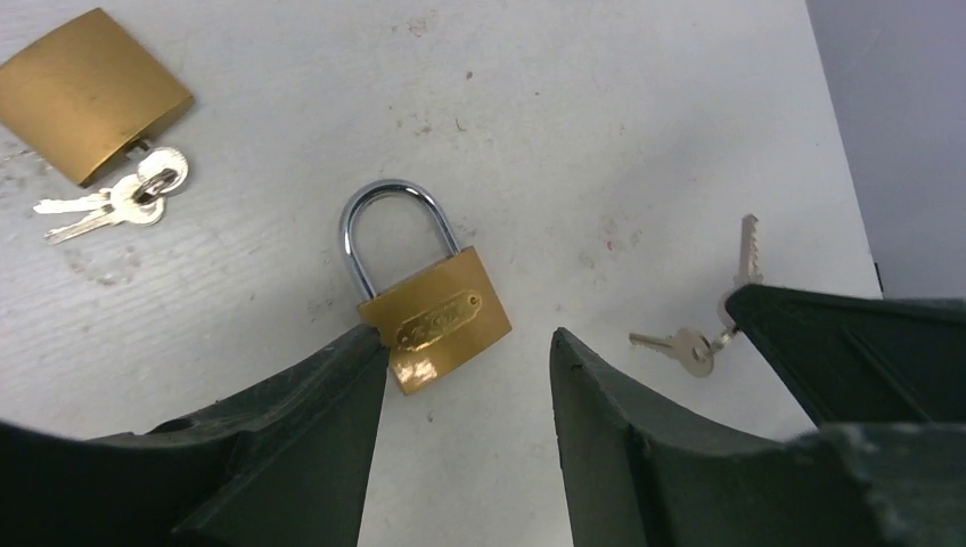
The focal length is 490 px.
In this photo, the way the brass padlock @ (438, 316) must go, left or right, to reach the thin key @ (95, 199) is left.
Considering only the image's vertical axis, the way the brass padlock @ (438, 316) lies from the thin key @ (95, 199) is down.
